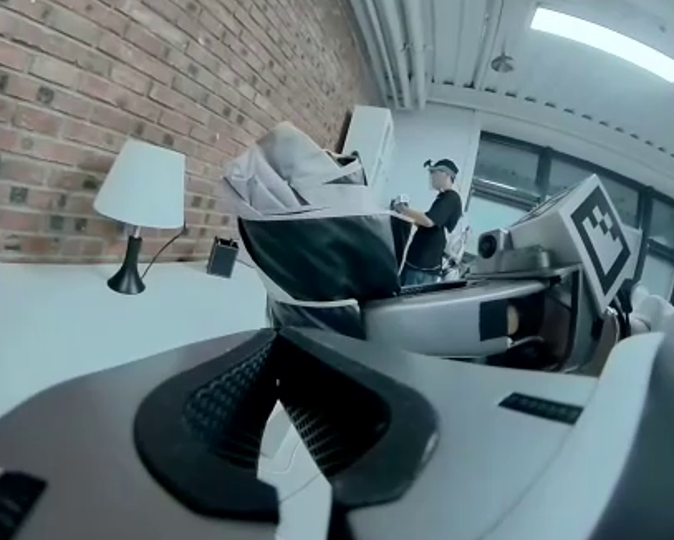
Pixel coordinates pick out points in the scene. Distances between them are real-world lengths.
Based on this photo, what's the distance between point (341,139) and point (451,24)? No need to be exact. Answer: 1.5 metres
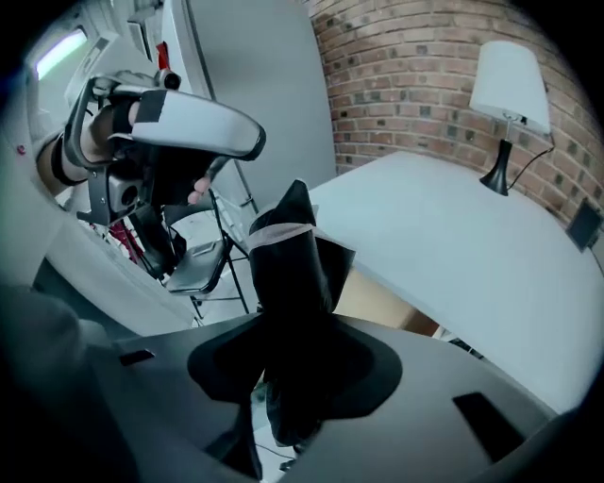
Based on this photo, what's the distance between the folded black umbrella at (294,282) and point (280,158)? No need to be exact. Answer: 0.5 metres
